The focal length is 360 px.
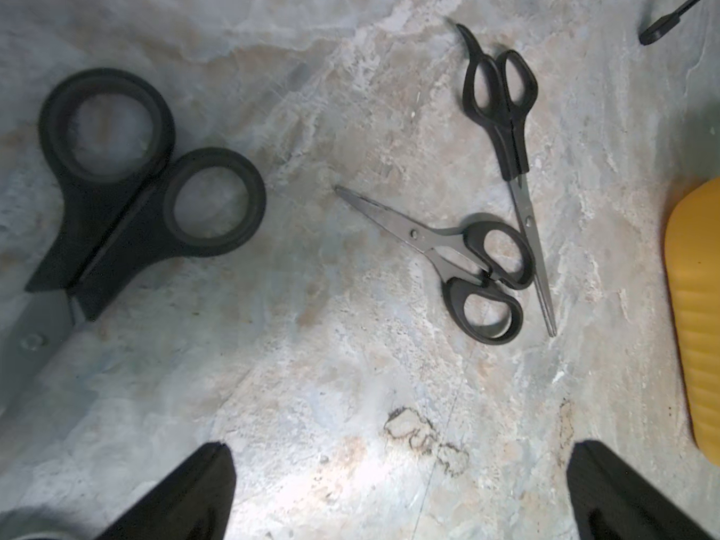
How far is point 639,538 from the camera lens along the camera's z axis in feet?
0.212

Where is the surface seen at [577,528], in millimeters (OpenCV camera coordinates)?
(57, 63, 90)

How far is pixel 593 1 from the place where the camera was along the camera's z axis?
0.212m

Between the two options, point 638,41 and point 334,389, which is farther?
point 638,41

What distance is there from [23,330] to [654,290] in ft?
1.143

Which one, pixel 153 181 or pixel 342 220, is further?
pixel 342 220

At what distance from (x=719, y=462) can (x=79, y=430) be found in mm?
412

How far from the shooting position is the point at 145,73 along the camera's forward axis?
0.125 m

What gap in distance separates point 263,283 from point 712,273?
0.956 ft

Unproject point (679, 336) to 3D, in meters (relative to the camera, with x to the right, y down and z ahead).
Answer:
(0.254, 0.049, 0.258)

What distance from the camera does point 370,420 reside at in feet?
0.528

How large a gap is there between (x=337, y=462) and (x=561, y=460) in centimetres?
14.9

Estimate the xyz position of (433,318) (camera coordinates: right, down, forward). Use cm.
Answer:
(3.6, 2.2, 17.2)

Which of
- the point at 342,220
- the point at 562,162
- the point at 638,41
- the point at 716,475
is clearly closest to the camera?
the point at 342,220

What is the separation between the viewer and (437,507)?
17.7cm

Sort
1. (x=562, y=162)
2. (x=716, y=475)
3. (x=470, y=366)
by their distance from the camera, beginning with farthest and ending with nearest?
(x=716, y=475) > (x=562, y=162) > (x=470, y=366)

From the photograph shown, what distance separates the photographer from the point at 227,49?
0.134 metres

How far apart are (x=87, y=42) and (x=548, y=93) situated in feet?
0.702

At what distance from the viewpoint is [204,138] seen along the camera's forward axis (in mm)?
133

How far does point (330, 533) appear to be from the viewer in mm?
156

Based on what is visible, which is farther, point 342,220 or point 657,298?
point 657,298

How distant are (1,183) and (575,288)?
26.0cm

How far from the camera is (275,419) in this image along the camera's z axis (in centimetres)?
14.5
